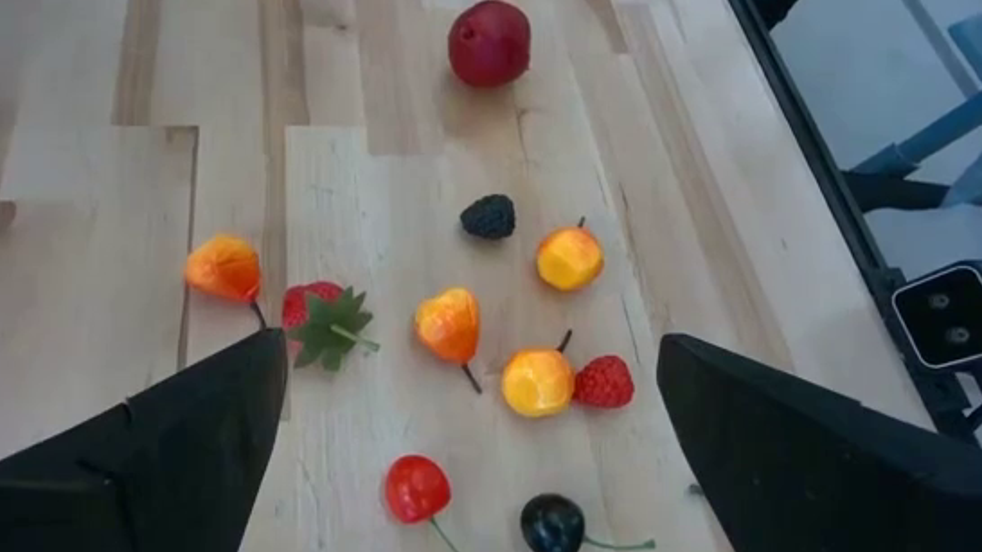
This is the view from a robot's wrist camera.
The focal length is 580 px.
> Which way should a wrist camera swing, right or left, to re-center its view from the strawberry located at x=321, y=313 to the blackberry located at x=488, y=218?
Right
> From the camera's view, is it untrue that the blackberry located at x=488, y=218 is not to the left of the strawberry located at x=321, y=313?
No
